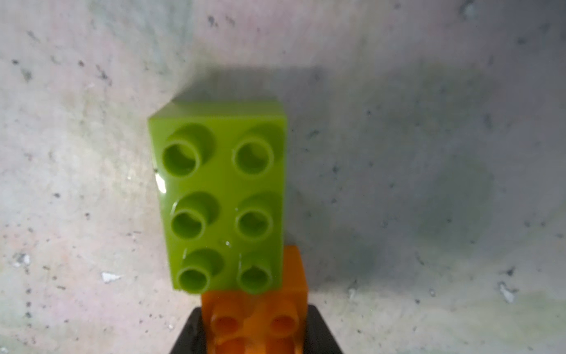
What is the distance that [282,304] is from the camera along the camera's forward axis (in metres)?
0.08

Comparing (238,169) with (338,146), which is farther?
(338,146)

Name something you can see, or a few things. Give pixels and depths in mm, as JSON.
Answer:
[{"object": "lime brick", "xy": [220, 195], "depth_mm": 66}, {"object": "orange brick", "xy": [255, 330], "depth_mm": 83}]

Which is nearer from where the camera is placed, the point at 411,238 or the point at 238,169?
the point at 238,169

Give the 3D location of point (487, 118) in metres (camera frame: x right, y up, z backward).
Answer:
(0.059, 0.016, -0.088)

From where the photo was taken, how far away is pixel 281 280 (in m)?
0.08

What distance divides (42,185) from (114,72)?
4.4 cm

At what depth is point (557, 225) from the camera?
0.11m

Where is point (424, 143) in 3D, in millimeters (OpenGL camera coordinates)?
(42, 10, -89)

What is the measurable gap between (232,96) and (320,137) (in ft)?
0.09

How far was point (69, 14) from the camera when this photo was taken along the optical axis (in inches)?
2.48

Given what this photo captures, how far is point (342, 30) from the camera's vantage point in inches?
2.89

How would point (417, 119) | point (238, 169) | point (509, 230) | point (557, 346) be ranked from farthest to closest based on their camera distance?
1. point (557, 346)
2. point (509, 230)
3. point (417, 119)
4. point (238, 169)

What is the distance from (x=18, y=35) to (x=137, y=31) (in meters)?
0.03

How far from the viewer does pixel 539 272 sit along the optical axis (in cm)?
11.6

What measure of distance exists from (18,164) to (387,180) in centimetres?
11.7

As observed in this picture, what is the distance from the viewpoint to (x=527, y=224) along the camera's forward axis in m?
0.11

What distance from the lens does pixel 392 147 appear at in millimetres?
89
